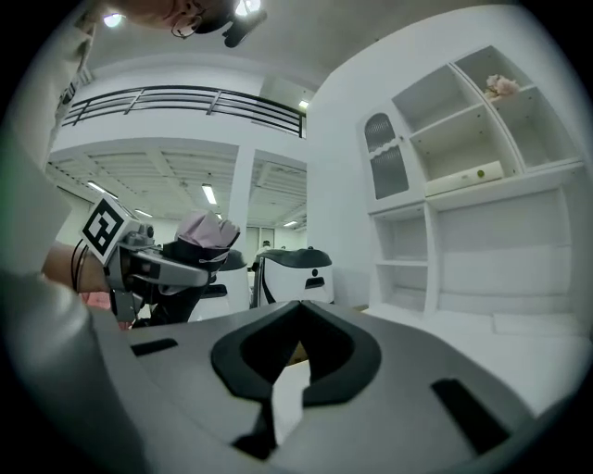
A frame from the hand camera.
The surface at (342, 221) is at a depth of 1.23 m.
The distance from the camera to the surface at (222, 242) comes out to 0.18 m.
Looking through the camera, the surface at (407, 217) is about 0.63 m away.
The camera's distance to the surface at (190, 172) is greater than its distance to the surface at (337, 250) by 0.96 m.
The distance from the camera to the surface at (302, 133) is 2.14 m.
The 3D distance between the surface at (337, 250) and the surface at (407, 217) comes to 0.71 m.
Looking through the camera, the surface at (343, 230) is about 1.22 m away.
